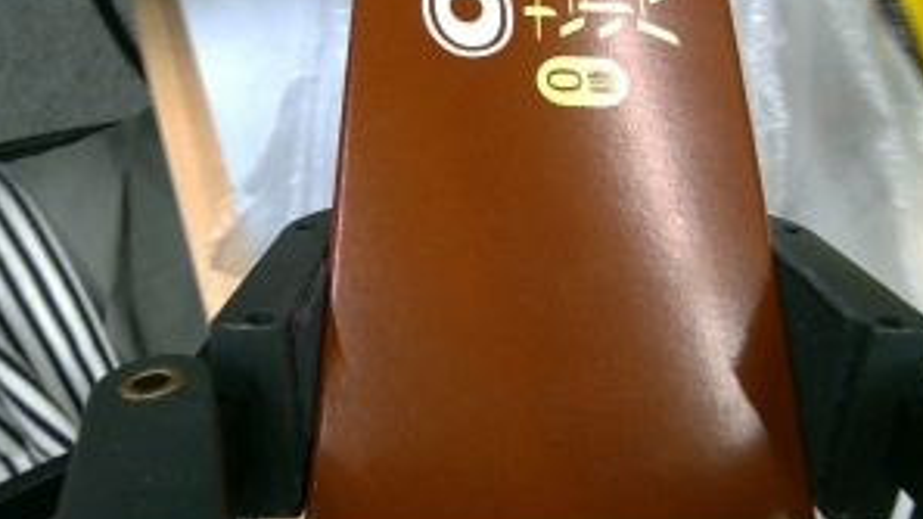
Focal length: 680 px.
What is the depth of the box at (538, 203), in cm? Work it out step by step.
Physical size: about 5.7 cm
Endpoints: (337, 203), (762, 203)
Size in pixels = 762 - 337 = 425 px
Depth = focal length * physical size / size in pixels = 680 * 5.7 / 425 = 9.1 cm
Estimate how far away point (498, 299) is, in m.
0.09
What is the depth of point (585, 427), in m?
0.08
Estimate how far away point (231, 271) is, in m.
0.23
